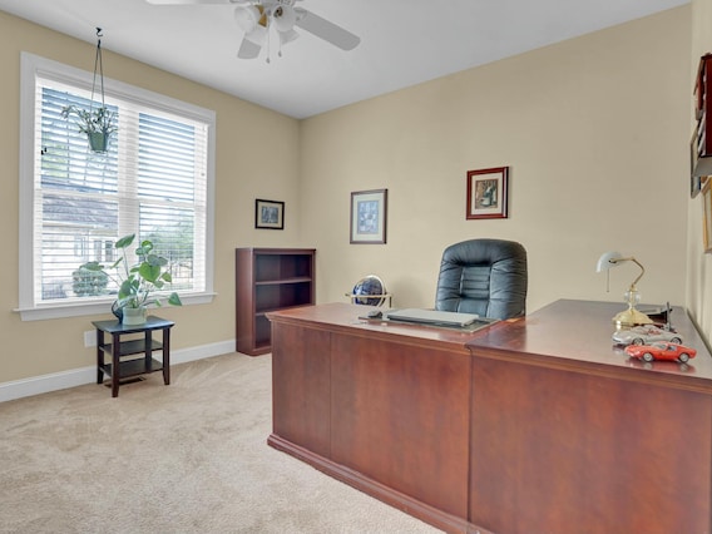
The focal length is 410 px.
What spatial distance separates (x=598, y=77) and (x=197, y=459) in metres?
3.72

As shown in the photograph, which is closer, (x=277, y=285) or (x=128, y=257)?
(x=128, y=257)

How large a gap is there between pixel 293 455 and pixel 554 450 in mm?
1369

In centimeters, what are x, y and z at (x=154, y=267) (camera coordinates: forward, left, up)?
(332, 163, -1)

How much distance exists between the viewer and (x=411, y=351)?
170cm

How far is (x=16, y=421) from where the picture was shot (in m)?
2.64

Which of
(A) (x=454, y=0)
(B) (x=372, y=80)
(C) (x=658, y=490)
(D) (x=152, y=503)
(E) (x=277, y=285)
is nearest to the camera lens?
(C) (x=658, y=490)

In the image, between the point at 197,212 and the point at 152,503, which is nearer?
the point at 152,503

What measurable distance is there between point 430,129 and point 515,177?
3.30ft

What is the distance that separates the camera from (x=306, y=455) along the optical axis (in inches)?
83.8

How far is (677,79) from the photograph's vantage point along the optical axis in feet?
9.01

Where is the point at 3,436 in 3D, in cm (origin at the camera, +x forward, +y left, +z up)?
(243, 208, -100)

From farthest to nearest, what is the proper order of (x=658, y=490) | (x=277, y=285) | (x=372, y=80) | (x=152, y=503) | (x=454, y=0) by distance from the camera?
(x=277, y=285)
(x=372, y=80)
(x=454, y=0)
(x=152, y=503)
(x=658, y=490)

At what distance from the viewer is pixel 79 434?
8.15ft

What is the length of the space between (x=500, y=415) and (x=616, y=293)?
7.03 feet

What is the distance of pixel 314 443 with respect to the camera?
2104 millimetres

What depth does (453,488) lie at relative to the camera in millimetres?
1587

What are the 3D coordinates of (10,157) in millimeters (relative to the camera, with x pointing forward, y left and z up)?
(2992, 2507, 796)

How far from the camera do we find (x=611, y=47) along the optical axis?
2982 millimetres

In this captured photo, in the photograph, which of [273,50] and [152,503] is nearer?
[152,503]

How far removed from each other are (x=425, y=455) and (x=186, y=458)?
135 cm

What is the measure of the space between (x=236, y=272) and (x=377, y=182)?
1.85 meters

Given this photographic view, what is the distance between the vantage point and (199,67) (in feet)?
12.2
